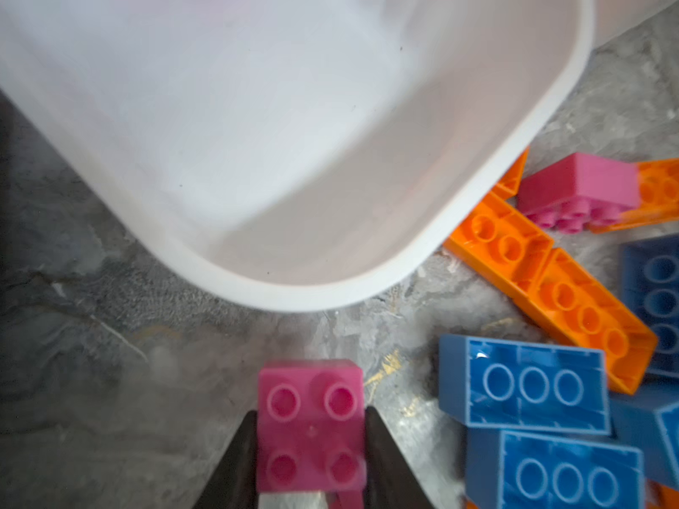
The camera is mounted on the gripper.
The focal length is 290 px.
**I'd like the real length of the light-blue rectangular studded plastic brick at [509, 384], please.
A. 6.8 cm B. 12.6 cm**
A

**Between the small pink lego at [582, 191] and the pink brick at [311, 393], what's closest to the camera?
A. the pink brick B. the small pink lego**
A

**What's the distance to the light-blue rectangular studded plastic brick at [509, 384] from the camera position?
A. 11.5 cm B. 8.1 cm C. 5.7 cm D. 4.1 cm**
A

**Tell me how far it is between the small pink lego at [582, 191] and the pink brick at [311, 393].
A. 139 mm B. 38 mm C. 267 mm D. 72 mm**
A

